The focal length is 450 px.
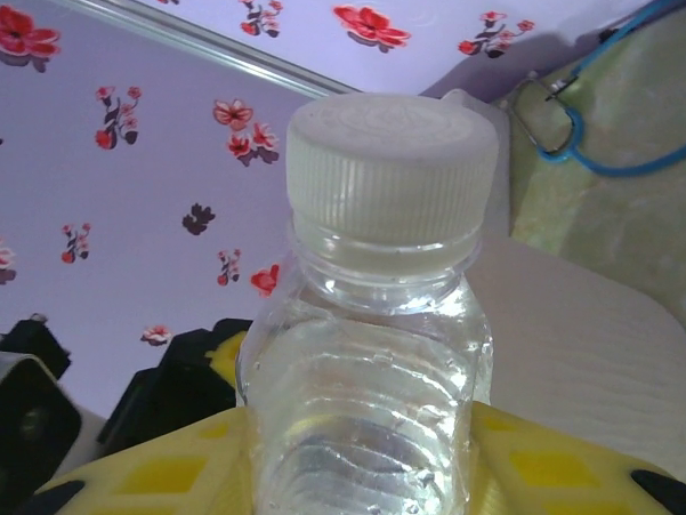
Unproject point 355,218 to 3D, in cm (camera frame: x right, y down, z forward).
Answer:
(0.2, -0.7, 7.8)

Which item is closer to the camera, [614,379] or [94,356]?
[614,379]

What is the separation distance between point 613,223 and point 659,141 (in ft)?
0.300

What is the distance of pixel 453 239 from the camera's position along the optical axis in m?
0.083

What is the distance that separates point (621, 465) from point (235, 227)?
2.545ft

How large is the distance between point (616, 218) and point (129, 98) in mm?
735

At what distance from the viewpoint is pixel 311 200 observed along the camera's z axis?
3.19 inches

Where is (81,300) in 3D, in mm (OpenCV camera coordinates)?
(-420, 70, 713)

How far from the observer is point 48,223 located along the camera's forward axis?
69.6cm

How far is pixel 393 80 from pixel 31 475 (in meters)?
0.764

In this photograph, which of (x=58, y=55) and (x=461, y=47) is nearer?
(x=461, y=47)

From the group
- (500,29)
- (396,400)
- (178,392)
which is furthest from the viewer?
(500,29)

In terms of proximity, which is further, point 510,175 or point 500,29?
point 510,175

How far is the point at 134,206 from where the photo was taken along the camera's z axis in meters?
0.740

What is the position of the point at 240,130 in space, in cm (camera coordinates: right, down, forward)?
(-18.5, -22.8, 80.0)

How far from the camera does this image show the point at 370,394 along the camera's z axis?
3.17 inches

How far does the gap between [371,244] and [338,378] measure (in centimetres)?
2.5

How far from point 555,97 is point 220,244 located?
0.573 m

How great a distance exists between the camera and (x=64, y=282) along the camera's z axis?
2.310 ft

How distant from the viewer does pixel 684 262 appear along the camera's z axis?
15.50 inches

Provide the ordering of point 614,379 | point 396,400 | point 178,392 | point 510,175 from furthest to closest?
point 510,175
point 614,379
point 178,392
point 396,400

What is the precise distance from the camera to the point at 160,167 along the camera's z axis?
0.754 metres

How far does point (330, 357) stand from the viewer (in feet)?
0.274
